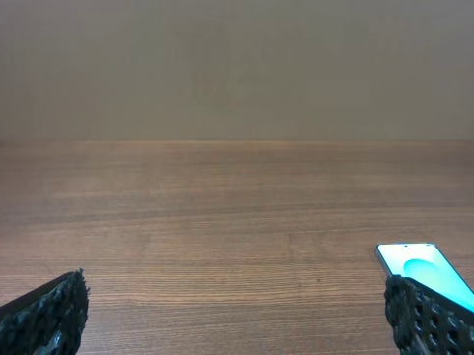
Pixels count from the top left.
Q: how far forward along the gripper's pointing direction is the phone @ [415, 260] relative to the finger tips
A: 0.197 m from the fingertips.
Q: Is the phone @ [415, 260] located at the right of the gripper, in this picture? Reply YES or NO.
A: YES
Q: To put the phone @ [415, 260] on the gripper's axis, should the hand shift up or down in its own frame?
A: Move the gripper down.
